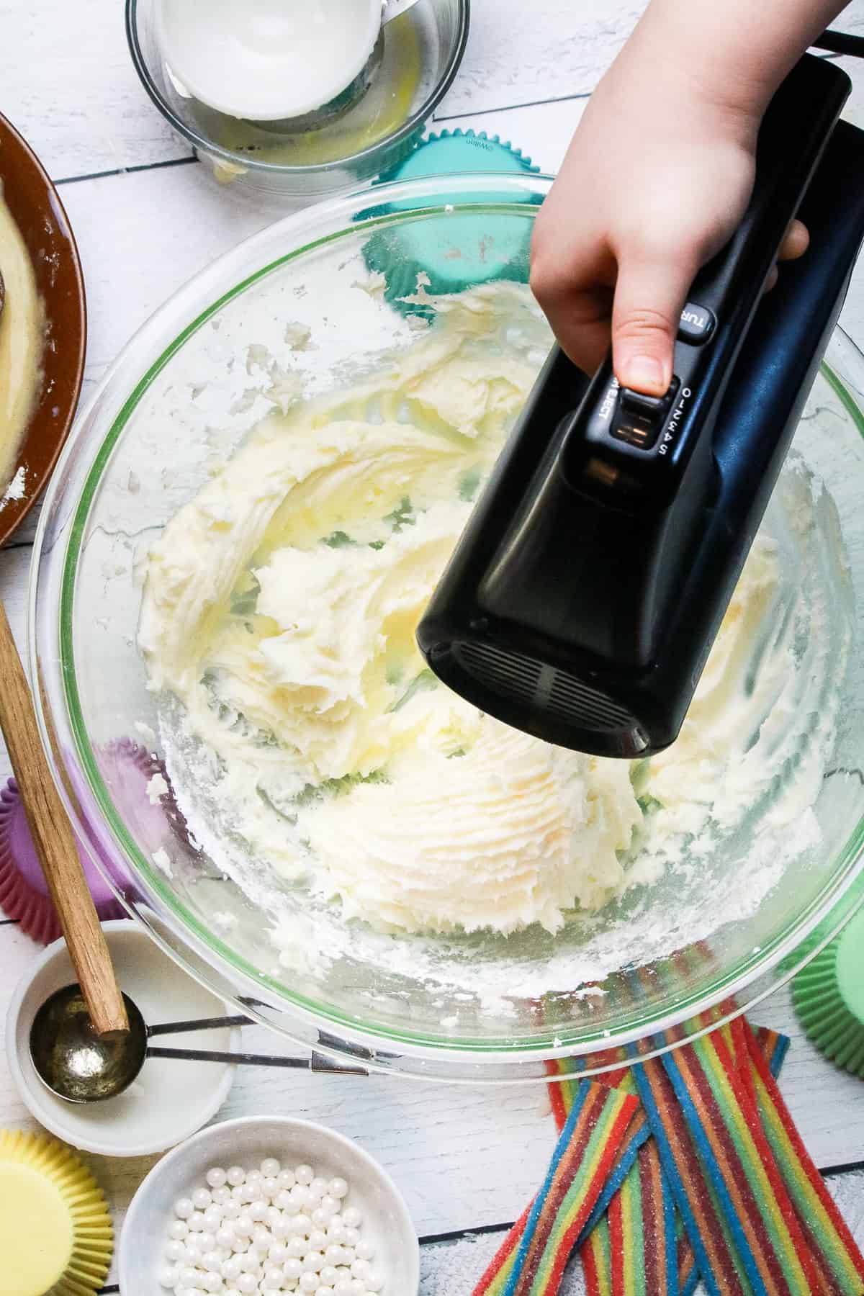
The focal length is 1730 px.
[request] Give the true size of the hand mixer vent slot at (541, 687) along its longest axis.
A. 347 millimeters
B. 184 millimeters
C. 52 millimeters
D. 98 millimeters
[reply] C
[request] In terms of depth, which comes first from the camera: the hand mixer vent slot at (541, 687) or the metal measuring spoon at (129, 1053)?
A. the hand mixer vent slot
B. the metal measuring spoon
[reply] A
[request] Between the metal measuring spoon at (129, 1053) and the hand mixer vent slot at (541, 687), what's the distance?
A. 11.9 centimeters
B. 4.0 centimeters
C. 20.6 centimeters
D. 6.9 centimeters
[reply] C
